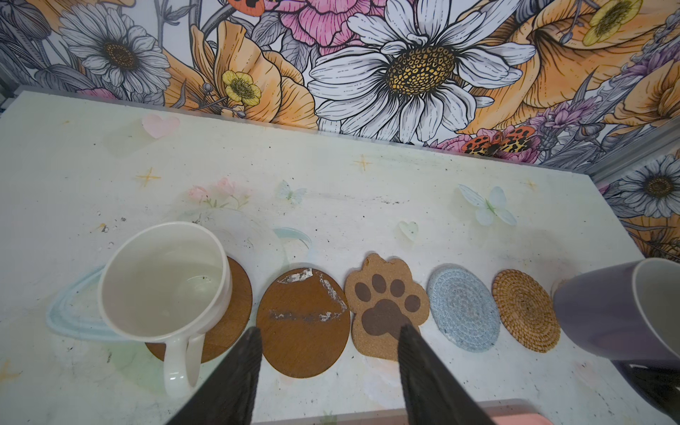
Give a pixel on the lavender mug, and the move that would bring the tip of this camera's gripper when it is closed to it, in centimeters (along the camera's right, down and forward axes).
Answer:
(604, 312), offset (27.3, 5.0, 14.5)

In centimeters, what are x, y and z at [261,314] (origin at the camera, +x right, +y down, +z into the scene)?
(-7.9, 11.4, 26.6)

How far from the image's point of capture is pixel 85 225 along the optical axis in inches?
11.06

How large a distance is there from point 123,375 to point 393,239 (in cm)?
33.9

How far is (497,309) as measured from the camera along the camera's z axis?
34.0cm

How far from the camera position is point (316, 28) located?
0.323 m

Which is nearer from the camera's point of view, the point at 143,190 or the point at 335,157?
the point at 143,190

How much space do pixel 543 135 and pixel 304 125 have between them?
1.645 feet

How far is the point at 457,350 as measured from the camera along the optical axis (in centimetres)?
30.6

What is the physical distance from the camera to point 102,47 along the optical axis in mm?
332

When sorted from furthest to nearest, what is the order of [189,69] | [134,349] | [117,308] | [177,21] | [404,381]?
[189,69], [177,21], [134,349], [117,308], [404,381]

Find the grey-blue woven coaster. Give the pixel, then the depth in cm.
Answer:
(463, 309), 32.8 cm

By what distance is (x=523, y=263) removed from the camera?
400 mm

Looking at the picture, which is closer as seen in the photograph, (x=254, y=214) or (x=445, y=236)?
(x=254, y=214)

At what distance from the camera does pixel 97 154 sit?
1.072ft

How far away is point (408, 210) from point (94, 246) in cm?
42.1

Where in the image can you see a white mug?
(162, 279)

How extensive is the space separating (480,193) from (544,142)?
0.709 feet

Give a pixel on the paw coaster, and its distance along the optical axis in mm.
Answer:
(386, 305), 307 mm

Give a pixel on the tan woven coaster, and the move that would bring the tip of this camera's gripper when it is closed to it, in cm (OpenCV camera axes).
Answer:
(526,309), offset (28.7, 9.4, 25.7)

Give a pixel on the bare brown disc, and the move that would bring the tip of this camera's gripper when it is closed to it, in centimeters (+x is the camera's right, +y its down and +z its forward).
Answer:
(302, 323), offset (-3.5, 7.4, 17.5)

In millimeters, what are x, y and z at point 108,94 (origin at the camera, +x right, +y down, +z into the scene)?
(-365, -170, 389)

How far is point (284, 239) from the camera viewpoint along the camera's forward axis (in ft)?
1.074
